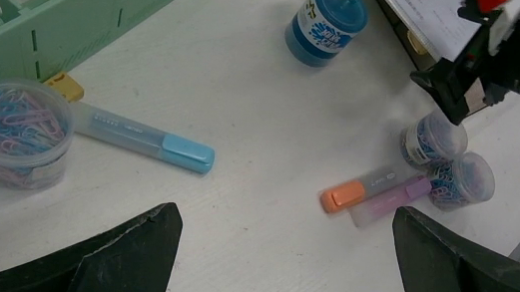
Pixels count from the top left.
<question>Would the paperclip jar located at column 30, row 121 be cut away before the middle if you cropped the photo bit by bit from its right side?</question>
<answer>no</answer>
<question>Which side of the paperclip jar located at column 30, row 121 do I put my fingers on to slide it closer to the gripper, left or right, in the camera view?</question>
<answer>left</answer>
